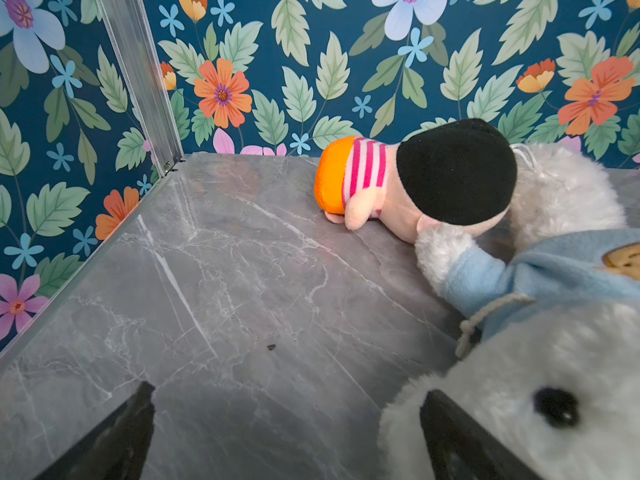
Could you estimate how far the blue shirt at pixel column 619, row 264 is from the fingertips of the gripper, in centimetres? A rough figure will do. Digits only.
16

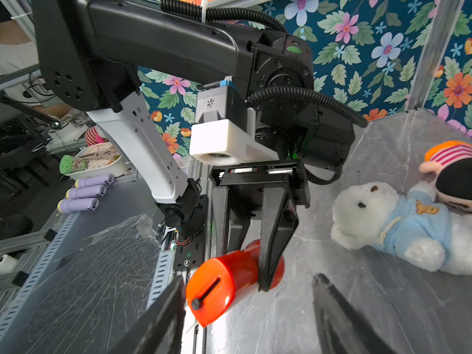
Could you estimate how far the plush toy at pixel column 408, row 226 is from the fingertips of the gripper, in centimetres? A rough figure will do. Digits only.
34

